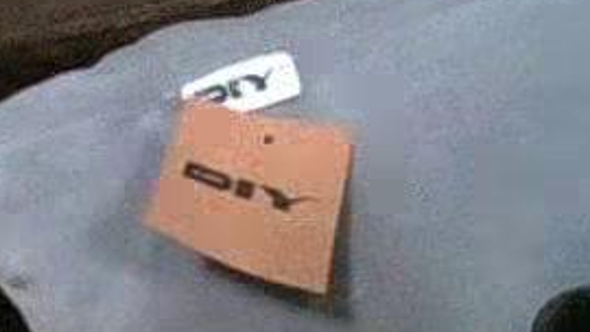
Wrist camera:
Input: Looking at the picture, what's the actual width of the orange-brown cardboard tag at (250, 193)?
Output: It's about 0.044 m across.
